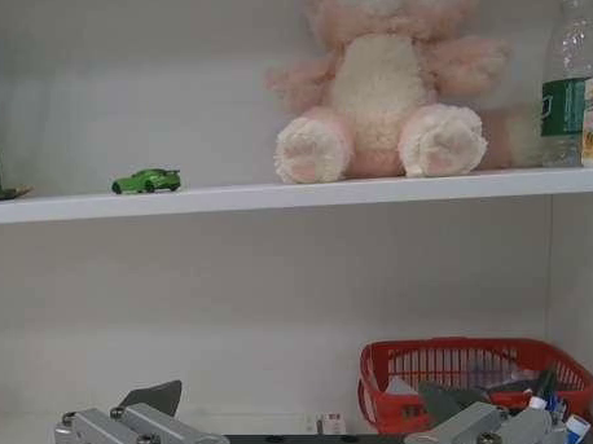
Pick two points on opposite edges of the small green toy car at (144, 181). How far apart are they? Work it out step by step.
Real size ≈ 7.7 cm
Opposite edges: (112, 183), (180, 179)
Size in pixels = sqrt((180 - 112)^2 + (183 - 179)^2) = 68 px
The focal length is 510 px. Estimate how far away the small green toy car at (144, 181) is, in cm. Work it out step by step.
Depth = focal length * real size / size in pixels = 510 * 7.7 / 68 = 57.8 cm
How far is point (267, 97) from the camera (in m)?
0.67
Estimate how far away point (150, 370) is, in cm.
77.7
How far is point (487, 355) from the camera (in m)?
0.70
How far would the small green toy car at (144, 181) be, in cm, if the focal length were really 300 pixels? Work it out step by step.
Depth = focal length * real size / size in pixels = 300 * 7.7 / 68 = 34.0 cm
